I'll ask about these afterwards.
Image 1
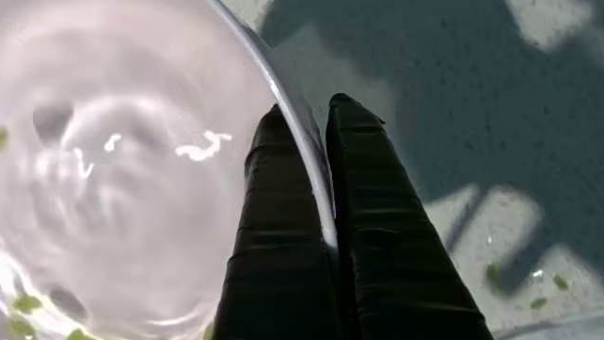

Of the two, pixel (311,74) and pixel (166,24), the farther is pixel (311,74).
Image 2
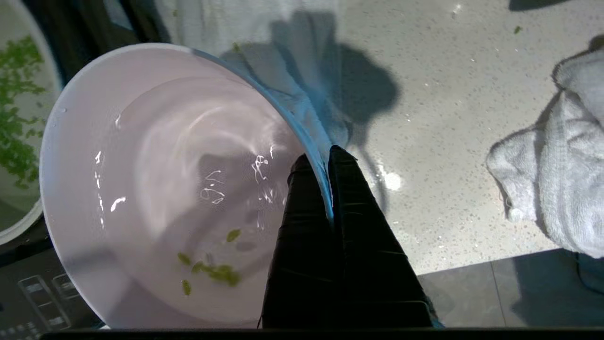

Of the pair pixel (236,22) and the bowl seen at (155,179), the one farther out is pixel (236,22).
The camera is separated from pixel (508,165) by 13 inches.
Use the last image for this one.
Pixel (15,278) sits 9 inches from the camera.
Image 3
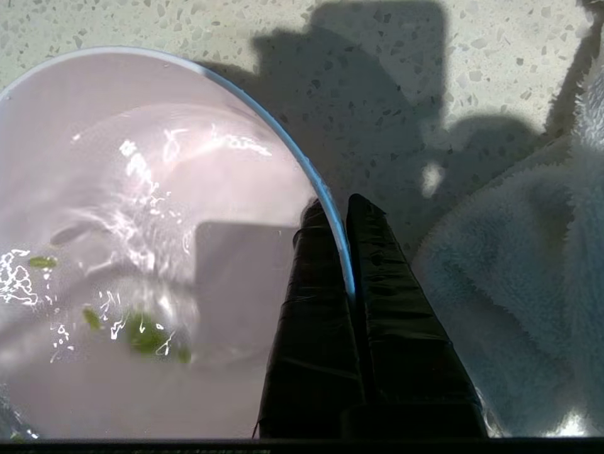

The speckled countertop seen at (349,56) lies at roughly 6 inches from the camera.
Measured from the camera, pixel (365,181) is 6 inches away.
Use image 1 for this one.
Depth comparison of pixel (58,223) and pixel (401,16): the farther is pixel (401,16).
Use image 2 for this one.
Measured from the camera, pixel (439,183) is 14 inches away.
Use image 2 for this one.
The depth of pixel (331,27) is 14 inches.
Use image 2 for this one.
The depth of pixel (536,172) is 12 inches.
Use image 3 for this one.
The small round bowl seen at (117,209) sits 6 inches from the camera.
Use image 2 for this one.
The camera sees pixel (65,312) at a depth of 9 inches.
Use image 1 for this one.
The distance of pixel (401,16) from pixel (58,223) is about 7 inches.
